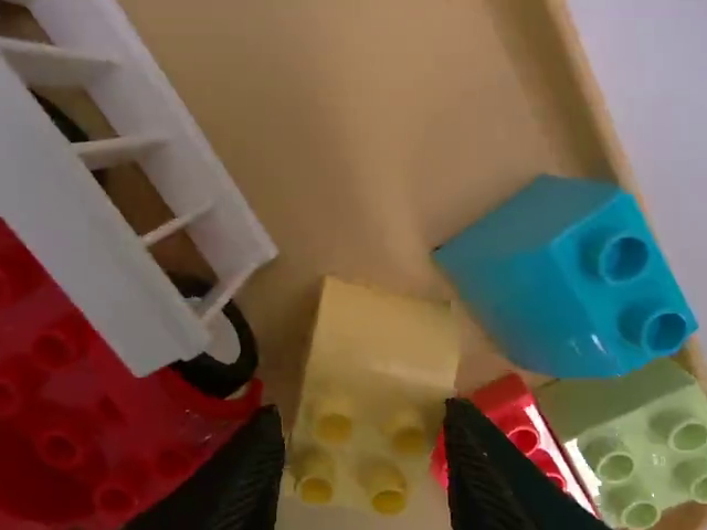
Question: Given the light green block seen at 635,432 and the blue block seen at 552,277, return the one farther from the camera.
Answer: light green block

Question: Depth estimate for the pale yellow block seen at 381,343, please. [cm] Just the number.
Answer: 8.9

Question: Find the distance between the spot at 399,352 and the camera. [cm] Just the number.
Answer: 8.9

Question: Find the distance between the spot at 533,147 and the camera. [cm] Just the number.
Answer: 9.5

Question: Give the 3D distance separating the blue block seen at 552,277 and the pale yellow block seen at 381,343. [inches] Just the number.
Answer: 1.4

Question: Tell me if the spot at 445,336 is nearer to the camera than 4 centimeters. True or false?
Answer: False.

